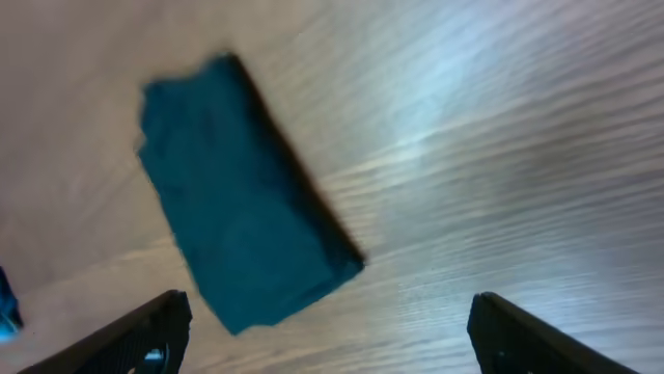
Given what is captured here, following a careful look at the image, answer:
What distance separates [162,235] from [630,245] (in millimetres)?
435

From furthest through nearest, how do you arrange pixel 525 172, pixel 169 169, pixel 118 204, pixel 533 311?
pixel 118 204
pixel 169 169
pixel 533 311
pixel 525 172

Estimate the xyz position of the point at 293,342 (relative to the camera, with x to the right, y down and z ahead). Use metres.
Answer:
(-0.038, 0.166, 0.356)

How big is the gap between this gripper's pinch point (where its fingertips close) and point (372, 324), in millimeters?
234

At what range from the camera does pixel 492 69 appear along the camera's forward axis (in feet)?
0.706

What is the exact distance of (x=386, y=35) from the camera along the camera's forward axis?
0.780 feet

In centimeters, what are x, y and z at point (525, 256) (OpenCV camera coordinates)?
(13.8, 5.0, 23.6)

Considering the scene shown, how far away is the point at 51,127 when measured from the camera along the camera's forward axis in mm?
446

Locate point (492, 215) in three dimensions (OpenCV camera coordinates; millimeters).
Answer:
(116, 21, 238)

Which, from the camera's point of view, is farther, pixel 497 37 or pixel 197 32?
pixel 197 32

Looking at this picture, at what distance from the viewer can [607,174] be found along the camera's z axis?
0.668 feet

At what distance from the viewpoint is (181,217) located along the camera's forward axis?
34.2cm

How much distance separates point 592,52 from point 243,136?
0.248 meters

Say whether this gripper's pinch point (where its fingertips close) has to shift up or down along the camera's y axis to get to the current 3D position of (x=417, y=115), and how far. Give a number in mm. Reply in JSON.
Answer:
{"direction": "up", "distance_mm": 85}

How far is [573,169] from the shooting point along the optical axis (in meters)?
0.210

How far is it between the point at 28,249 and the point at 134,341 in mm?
692

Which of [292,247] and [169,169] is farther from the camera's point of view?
[169,169]

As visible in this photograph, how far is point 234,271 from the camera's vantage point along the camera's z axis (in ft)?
1.059

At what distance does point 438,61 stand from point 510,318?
19.4 centimetres

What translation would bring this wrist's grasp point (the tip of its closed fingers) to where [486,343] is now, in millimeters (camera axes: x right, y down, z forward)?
(41, 6, -9)

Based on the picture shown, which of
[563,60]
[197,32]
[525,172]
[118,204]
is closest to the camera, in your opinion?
[563,60]

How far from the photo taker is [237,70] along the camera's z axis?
11.53 inches

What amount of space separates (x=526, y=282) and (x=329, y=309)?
0.171 meters

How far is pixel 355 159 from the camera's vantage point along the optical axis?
0.892 feet

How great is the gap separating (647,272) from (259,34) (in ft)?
1.053

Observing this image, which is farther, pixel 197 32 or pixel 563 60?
pixel 197 32

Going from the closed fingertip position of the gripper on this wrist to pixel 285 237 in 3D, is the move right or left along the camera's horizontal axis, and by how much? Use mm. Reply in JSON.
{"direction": "left", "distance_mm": 37}
